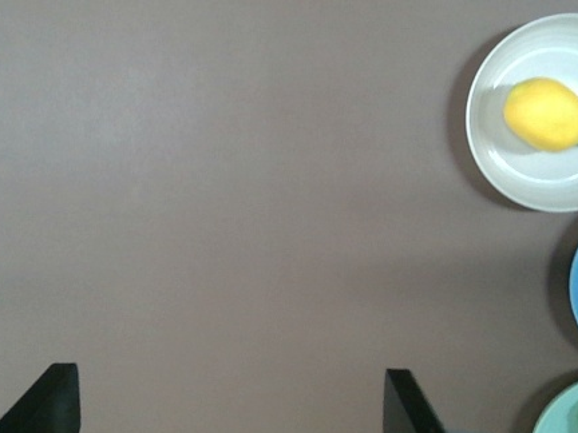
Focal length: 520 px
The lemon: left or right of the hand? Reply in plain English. right
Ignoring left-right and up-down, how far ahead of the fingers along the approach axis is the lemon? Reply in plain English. About 328mm, forward only.
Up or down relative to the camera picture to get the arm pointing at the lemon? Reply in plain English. Camera frame says up.
